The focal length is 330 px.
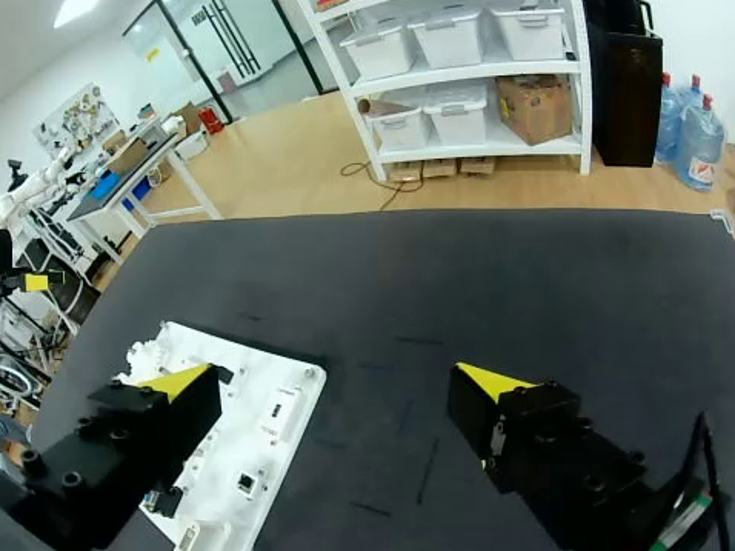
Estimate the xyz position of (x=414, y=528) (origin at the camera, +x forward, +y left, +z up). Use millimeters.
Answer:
(192, -39, -195)

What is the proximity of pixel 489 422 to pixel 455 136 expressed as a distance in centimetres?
153.5

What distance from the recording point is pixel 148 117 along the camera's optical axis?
2.62 meters

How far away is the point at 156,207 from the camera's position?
8.970 feet

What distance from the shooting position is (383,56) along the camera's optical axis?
1.17m

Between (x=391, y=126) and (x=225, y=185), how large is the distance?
157.1 cm

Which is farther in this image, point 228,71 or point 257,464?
point 228,71

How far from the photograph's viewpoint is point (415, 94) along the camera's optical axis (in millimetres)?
1429

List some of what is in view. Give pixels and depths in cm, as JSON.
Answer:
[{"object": "board", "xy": [277, 393], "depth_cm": 28.2}]

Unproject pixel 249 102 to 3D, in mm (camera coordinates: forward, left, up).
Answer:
(3106, 1302, 1934)

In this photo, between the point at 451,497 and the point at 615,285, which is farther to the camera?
the point at 615,285

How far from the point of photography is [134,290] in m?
0.55

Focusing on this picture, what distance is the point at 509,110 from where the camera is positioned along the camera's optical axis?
1.25 meters

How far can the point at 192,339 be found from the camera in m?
0.40

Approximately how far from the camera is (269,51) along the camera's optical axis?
2.57 meters

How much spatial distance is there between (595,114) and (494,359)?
1.54 meters

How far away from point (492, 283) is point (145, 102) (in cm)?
402.4

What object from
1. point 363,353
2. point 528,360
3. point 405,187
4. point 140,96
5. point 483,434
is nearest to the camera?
point 483,434
